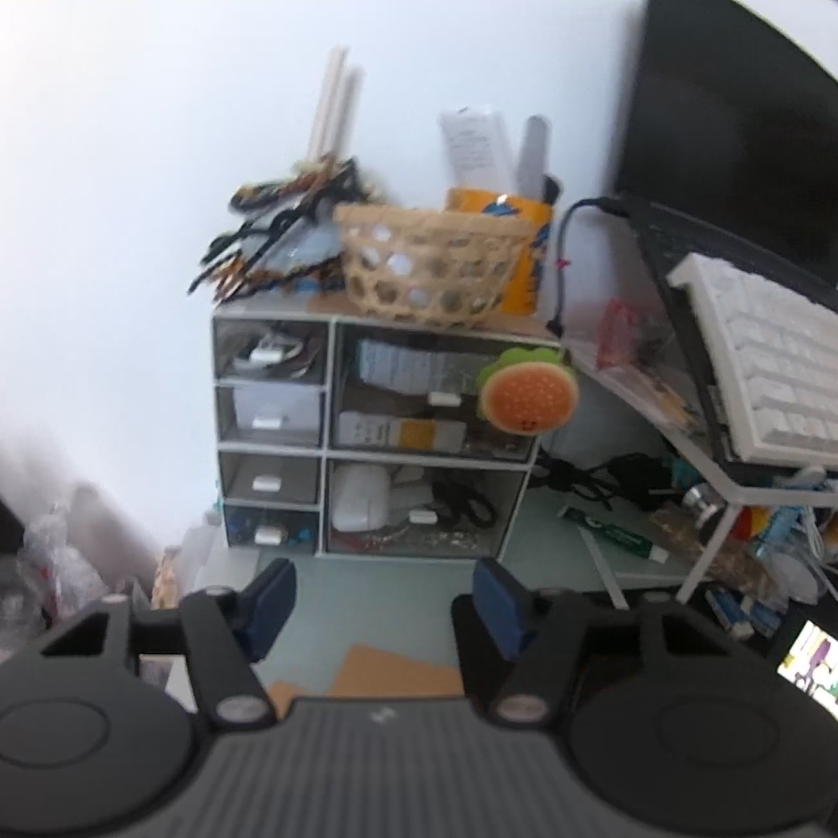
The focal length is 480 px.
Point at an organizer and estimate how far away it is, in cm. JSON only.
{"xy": [316, 394], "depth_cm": 29.7}
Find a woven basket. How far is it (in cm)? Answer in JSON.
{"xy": [424, 266], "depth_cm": 23.4}
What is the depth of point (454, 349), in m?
0.286
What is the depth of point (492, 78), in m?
0.307
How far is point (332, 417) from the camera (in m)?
0.306
